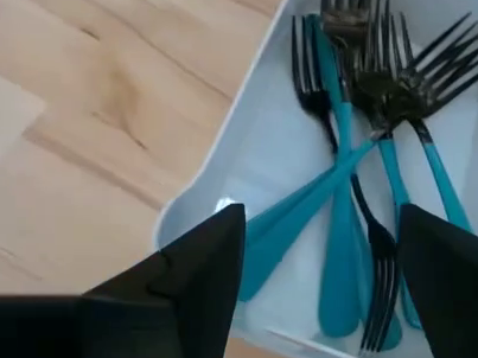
### Sweeping the fork at (381, 336) away from the handle at (265, 249) means moving it which way in the image, right or left?
right

### If a tool sweeps the fork at (381, 336) rightward in the camera image, does the fork at (381, 336) get closer to the handle at (265, 249)?
no

